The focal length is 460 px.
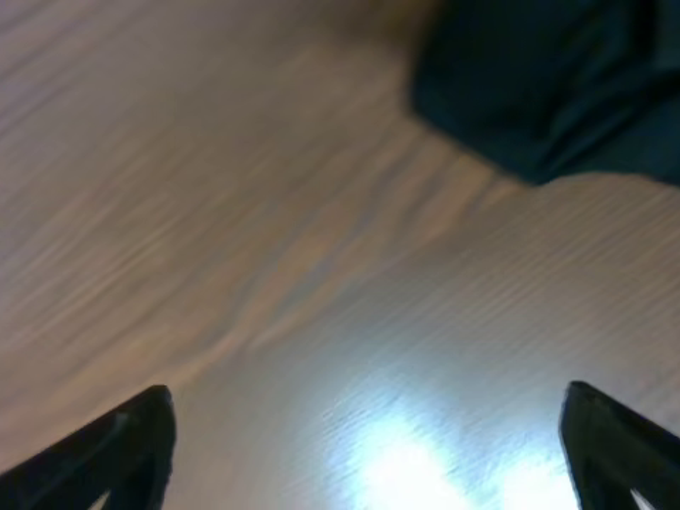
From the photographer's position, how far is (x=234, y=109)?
26.3cm

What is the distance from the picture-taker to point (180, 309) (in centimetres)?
28.3

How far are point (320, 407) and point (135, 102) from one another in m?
0.210

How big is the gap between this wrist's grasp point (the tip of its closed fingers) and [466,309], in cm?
16.5

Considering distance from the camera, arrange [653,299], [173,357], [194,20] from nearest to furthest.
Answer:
[653,299], [194,20], [173,357]

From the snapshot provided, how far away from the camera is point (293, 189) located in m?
0.261

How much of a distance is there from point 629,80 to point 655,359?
0.141 meters

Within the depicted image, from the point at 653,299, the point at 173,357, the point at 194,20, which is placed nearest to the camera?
the point at 653,299

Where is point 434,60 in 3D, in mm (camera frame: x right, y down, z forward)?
(49, -100, 233)

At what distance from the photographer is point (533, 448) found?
9.71 inches

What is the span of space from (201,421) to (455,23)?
10.63 inches

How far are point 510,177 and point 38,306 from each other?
300 millimetres

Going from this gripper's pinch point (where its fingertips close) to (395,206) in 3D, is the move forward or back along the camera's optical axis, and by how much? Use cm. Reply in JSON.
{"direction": "forward", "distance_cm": 15.5}

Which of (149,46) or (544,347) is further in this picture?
(149,46)

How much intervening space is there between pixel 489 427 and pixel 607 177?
147mm

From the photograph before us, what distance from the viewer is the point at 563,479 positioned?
0.245 metres

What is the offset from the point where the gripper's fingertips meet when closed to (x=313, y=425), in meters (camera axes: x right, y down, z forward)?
(-0.020, 0.066, 0.178)

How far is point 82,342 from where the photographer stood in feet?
0.984

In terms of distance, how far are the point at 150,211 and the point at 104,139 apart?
5.2 centimetres

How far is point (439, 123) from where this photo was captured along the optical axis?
234 millimetres

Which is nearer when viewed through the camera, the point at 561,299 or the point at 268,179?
the point at 561,299

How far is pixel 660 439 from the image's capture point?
0.219ft

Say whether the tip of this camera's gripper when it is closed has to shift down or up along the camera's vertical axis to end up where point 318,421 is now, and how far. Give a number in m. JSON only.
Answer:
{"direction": "down", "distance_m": 0.064}

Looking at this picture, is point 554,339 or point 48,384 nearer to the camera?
point 554,339

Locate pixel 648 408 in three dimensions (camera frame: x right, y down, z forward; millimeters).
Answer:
(162, 81, 232)

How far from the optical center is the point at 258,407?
0.279m

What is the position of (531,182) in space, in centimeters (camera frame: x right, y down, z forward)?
(9.8, -3.7, 23.0)
